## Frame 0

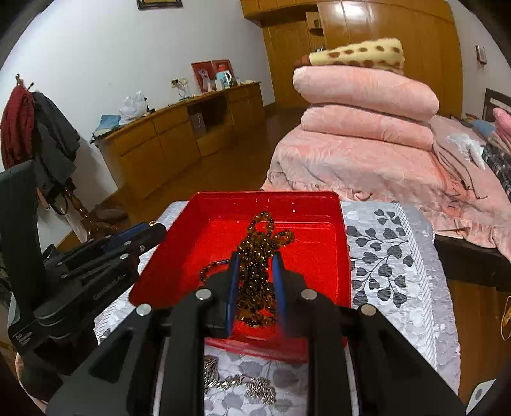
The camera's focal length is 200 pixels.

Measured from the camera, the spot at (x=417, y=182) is 48.8 centimeters away.
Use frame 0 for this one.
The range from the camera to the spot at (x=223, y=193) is 33.0 centimeters.
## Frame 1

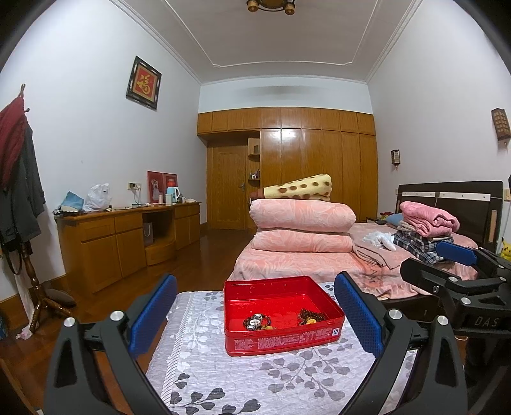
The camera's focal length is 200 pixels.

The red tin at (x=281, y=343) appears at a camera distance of 31.7 centimeters.
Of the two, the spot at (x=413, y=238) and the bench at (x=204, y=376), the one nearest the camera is the bench at (x=204, y=376).
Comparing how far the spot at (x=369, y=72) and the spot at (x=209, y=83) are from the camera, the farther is the spot at (x=209, y=83).
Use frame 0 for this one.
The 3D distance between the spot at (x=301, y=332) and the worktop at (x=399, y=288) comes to 23.0 centimeters.
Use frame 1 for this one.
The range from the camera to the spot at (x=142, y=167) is 222.9 centimeters.
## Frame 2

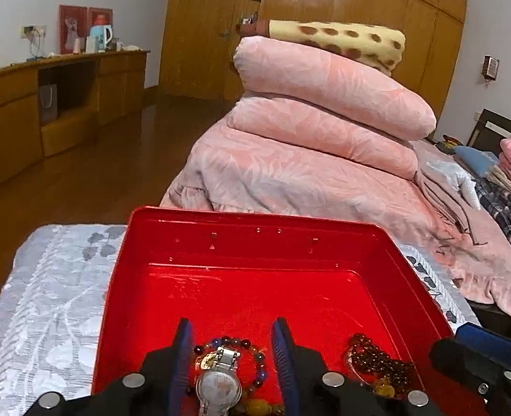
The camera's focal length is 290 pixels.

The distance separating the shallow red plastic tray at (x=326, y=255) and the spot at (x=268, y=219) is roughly 8.3 centimeters.
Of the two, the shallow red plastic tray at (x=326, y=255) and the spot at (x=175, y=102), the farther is the spot at (x=175, y=102).
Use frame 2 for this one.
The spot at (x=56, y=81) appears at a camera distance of 145.1 centimeters.
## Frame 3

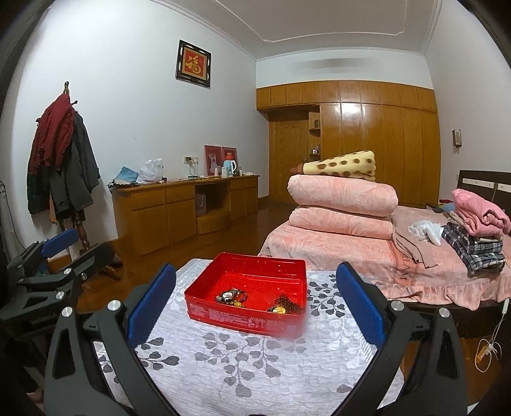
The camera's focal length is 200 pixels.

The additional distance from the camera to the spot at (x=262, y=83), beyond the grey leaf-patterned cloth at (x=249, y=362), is 324.3 centimeters.
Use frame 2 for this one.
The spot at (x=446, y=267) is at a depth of 71.9 centimeters.
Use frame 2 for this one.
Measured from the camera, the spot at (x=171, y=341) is 20.1 centimeters away.
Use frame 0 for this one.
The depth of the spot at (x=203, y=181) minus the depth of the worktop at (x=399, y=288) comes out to 135.6 centimeters.
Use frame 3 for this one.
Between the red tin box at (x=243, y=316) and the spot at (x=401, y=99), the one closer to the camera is the red tin box at (x=243, y=316).
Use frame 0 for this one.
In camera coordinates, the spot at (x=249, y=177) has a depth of 148.5 centimeters.
